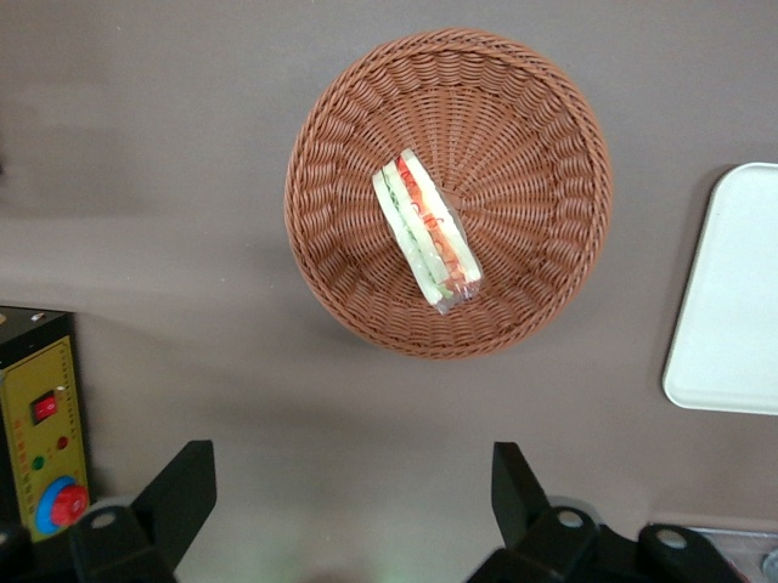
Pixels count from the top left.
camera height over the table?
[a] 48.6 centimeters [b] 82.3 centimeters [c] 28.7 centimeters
a

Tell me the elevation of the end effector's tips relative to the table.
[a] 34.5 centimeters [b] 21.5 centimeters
a

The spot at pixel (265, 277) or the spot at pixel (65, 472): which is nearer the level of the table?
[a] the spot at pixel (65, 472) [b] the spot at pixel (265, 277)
b

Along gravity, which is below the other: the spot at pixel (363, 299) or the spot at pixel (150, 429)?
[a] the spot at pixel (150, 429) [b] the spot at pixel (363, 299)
a

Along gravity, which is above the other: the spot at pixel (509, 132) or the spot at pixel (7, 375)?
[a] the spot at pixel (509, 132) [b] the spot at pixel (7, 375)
b

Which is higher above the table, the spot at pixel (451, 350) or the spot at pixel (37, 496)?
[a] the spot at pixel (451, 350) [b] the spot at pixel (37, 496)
b

